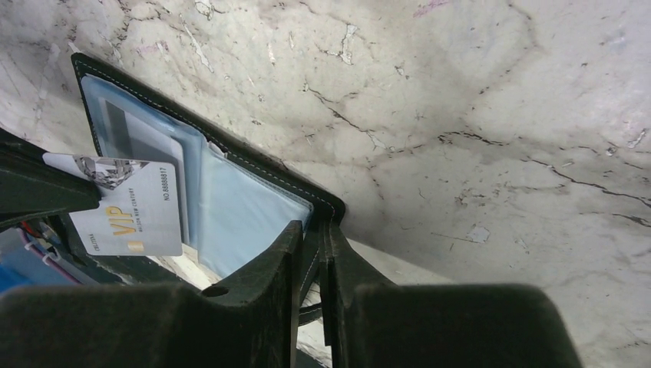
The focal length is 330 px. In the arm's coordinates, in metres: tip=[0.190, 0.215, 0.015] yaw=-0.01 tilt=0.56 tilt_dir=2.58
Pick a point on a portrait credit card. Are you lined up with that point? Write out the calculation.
Portrait credit card: pixel (132, 226)
Spot straight below the gripper: (319, 219)
Error right in the image ≈ -0.104 m
Error up in the image ≈ -0.025 m
Image right, in the arm's axes = (cos(yaw), sin(yaw)) = (cos(-0.01), sin(-0.01)) = (1.000, -0.010)
Image up, in the arm's axes = (-sin(yaw), cos(yaw)) = (0.010, 1.000)
Move = error right × image right + error up × image up = -0.104 × (1.000, -0.010) + (-0.025) × (0.010, 1.000) = (-0.104, -0.024) m
New position = tip + move = (0.190, 0.215) + (-0.104, -0.024) = (0.086, 0.191) m
Distance to move = √((-0.104)² + (-0.024)²) = 0.107 m
Lined up (within 0.02 m)? 0.107 ≥ 0.02, so no
